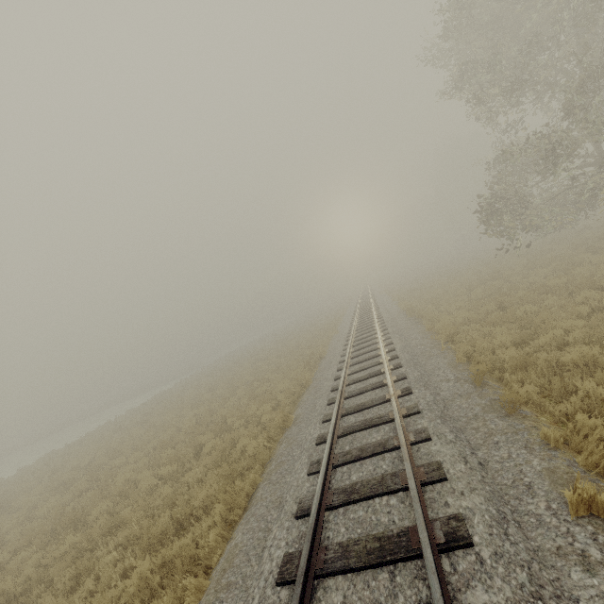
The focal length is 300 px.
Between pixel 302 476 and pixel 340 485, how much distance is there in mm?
1067

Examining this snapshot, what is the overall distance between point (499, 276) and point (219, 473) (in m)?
18.3

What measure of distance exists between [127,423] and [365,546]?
27.0m

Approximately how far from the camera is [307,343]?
2556 cm

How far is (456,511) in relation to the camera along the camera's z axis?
3848mm

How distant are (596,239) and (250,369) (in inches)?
903

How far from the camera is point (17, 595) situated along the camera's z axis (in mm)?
6977

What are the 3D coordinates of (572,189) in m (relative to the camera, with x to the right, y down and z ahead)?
(15.77, -6.58, 17.61)

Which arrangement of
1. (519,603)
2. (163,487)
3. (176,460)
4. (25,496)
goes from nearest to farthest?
1. (519,603)
2. (163,487)
3. (176,460)
4. (25,496)

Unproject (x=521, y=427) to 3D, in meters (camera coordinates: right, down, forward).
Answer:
(3.73, 2.13, 5.14)

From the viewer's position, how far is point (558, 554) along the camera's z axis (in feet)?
10.1

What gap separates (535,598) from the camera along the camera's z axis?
2.71 metres

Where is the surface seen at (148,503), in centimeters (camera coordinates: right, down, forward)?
(-433, 569, 853)

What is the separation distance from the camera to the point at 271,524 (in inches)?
210

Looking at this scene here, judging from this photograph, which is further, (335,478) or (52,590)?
(52,590)

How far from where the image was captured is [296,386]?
1402cm

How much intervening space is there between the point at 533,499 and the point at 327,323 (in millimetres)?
28577

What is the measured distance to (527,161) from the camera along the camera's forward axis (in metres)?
20.1

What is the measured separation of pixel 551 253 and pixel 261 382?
19.0 metres

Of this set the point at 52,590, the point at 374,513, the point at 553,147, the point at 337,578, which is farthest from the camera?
the point at 553,147

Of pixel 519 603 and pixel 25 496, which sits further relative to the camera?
pixel 25 496

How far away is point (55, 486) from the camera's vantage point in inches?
581

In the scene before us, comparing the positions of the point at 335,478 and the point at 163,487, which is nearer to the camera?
the point at 335,478
